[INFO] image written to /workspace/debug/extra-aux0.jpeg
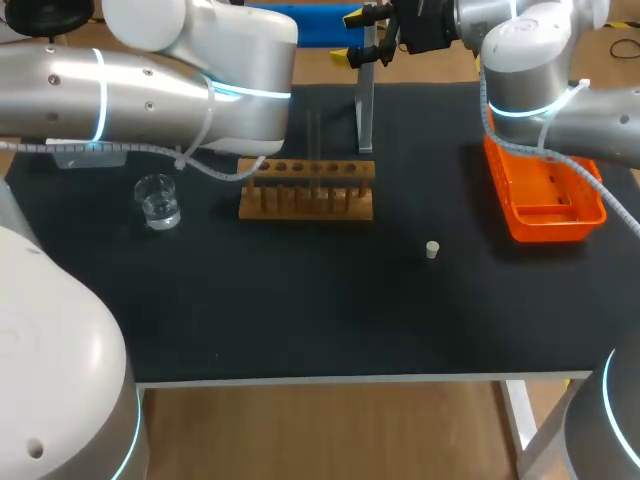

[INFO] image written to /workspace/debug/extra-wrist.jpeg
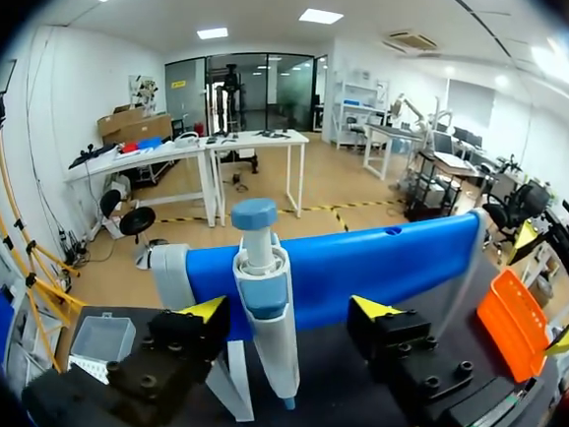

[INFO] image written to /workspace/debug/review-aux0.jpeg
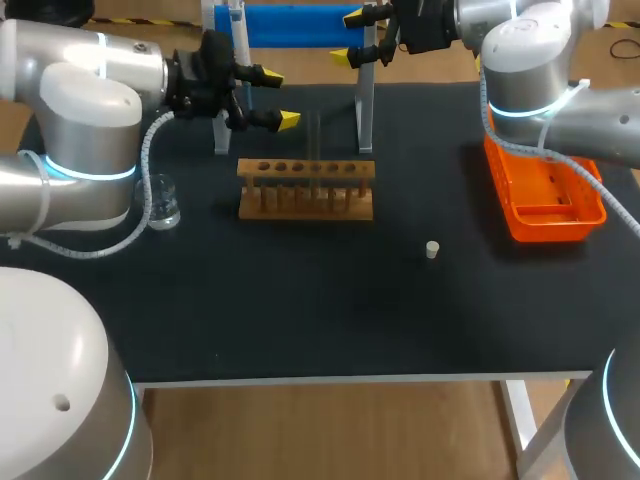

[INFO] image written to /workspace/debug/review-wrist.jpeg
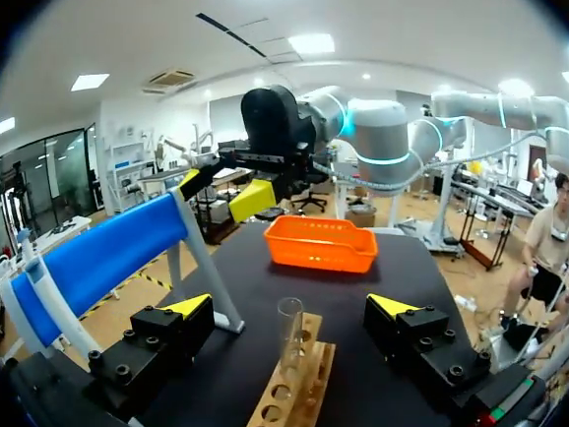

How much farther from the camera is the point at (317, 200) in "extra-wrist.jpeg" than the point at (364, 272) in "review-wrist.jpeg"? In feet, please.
5.8 feet.
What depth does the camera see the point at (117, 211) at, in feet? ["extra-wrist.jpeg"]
Around 5.0 feet.
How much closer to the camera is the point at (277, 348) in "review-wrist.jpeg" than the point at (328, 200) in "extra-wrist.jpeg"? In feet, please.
6.5 feet.
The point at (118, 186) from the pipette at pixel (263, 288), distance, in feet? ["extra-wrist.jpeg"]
Around 9.0 feet.
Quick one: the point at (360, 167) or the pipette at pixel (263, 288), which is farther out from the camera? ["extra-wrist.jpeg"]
The point at (360, 167).
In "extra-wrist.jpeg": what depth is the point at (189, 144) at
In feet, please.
Around 4.6 feet.
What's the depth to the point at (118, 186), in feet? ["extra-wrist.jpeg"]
Around 6.3 feet.
